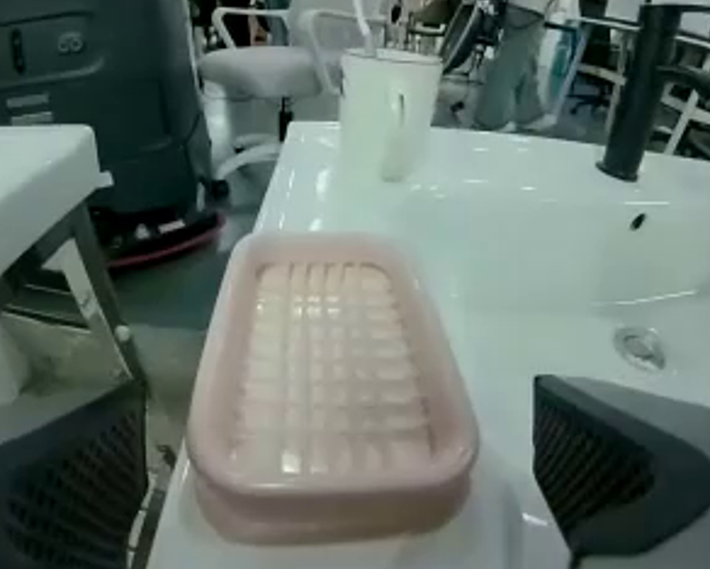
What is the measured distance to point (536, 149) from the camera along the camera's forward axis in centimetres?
35.3

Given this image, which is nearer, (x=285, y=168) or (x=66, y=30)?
(x=285, y=168)

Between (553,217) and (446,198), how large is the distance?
0.299 feet

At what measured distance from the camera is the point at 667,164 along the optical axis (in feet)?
1.22

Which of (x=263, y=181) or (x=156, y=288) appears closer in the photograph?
(x=156, y=288)

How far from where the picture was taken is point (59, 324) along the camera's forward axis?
0.35 meters

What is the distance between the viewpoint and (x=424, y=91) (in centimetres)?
22.8

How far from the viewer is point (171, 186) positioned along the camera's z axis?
75.1cm

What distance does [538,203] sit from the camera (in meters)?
0.28

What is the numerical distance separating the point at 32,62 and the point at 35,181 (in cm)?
57.5

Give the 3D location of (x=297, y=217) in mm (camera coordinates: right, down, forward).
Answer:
(-39, -45, 243)

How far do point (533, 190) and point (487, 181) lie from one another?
0.135 ft

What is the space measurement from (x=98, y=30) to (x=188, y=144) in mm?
323

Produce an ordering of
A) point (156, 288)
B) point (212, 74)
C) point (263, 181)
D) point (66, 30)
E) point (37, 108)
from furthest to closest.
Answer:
point (263, 181)
point (212, 74)
point (156, 288)
point (37, 108)
point (66, 30)

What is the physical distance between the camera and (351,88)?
9.32 inches

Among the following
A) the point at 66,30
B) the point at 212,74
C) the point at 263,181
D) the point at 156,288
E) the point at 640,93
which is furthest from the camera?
the point at 263,181

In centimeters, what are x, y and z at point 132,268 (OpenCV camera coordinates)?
(-53.0, -2.3, 79.8)

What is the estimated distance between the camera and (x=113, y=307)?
1.139ft

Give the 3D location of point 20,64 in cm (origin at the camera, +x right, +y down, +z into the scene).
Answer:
(-63.9, -38.9, 46.1)

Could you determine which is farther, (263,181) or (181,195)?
(263,181)

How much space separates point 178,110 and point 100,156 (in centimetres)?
20.0

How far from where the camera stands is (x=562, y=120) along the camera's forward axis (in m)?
2.43

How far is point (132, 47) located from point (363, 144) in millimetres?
627
